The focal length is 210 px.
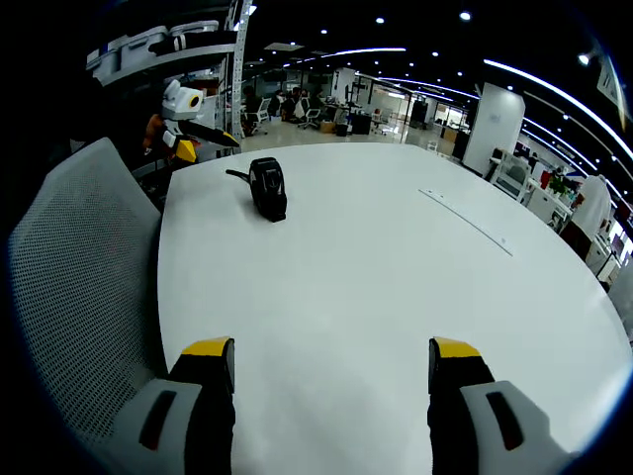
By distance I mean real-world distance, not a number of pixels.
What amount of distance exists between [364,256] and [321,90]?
658.6 centimetres

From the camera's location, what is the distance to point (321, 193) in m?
0.422

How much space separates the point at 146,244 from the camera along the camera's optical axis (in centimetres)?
26.1

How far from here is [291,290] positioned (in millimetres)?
233

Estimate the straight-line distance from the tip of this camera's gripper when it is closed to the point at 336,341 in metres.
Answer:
0.073

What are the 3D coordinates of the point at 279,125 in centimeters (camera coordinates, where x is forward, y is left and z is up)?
(479.0, 116.8, 308.6)

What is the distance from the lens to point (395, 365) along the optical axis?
0.559 feet

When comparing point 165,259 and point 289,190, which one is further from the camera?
point 289,190

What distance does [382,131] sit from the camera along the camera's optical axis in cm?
489.8

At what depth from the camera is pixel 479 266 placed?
0.960ft

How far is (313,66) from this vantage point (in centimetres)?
476.2

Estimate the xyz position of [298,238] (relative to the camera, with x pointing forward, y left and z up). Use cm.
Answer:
(30.3, 3.7, 0.6)

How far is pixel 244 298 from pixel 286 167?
15.95 inches

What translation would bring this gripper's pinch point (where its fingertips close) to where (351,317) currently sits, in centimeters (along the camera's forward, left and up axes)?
(8.7, -2.5, -1.7)

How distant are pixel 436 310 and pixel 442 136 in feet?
21.345

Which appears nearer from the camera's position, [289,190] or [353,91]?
[289,190]

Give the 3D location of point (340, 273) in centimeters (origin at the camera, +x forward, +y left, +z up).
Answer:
(25.9, -2.1, -3.8)

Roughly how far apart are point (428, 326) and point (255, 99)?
4.976m

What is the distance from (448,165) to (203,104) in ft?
4.529

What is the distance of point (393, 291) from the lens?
0.243m

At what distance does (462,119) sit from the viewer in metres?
4.153

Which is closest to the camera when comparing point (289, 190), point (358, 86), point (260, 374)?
point (260, 374)

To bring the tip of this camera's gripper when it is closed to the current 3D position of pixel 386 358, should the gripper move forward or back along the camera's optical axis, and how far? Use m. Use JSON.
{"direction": "forward", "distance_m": 0.051}

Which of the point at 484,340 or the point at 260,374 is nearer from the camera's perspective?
the point at 260,374

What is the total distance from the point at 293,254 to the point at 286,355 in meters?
0.137

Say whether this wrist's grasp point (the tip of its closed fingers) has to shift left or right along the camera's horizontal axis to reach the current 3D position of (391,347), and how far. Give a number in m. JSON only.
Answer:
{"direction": "right", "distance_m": 0.064}

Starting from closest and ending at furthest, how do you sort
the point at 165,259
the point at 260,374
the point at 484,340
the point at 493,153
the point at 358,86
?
the point at 260,374 < the point at 484,340 < the point at 165,259 < the point at 493,153 < the point at 358,86
